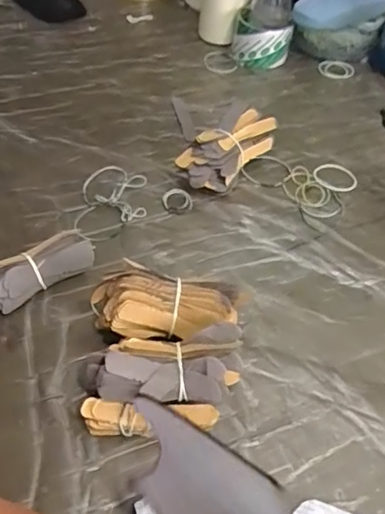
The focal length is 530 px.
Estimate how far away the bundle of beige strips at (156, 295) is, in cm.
44.3
